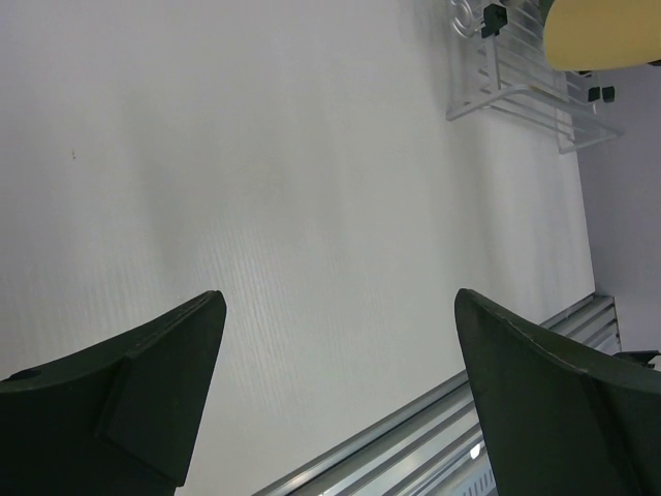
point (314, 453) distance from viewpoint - 13.9 inches
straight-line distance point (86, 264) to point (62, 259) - 0.5 inches
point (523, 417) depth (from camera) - 3.7 inches
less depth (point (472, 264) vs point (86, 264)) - point (86, 264)
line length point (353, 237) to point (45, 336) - 9.9 inches
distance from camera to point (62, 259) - 9.9 inches
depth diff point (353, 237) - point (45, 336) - 5.8 inches
